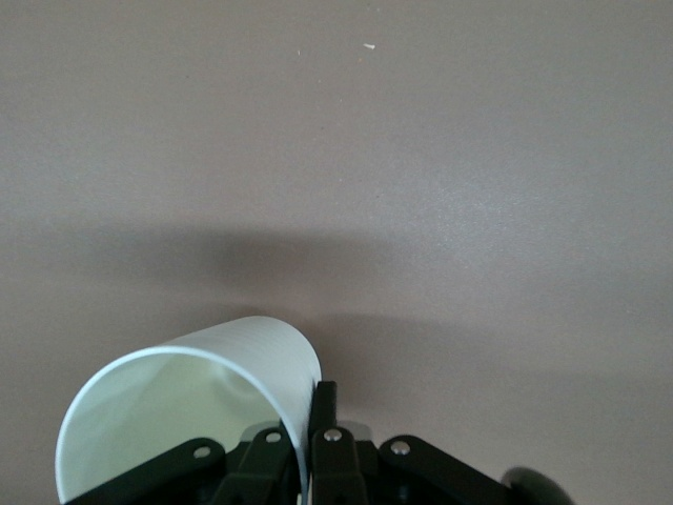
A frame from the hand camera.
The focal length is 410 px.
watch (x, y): Can't see any watch.
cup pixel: (190,417)
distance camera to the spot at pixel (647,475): 22.5cm.
